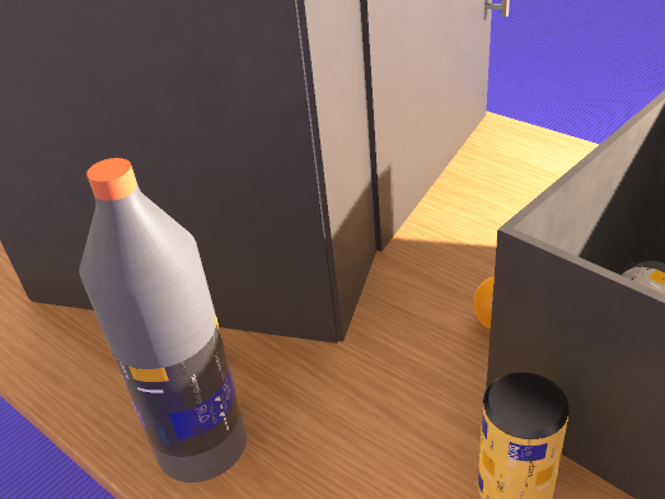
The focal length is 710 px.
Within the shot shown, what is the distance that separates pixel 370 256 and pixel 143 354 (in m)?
0.378

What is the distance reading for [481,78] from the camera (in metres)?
1.081

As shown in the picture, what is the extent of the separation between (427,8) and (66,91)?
41.7cm

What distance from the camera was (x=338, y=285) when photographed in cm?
74.0

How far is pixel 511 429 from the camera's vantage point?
527 mm

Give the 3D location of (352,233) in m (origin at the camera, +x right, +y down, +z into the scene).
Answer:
(0.022, -0.017, 0.774)

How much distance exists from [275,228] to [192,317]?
6.75 inches

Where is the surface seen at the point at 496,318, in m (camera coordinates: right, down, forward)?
(0.144, 0.061, 0.615)

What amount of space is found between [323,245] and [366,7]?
0.239 metres

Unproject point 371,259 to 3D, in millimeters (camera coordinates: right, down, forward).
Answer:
(49, 12, 881)

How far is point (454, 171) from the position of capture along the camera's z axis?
1.033 m

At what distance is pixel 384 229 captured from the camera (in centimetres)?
88.7

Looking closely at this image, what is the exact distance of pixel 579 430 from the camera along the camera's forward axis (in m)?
0.610

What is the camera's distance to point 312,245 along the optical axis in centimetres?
70.2

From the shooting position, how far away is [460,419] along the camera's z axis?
0.686 meters

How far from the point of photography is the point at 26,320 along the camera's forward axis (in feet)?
2.825
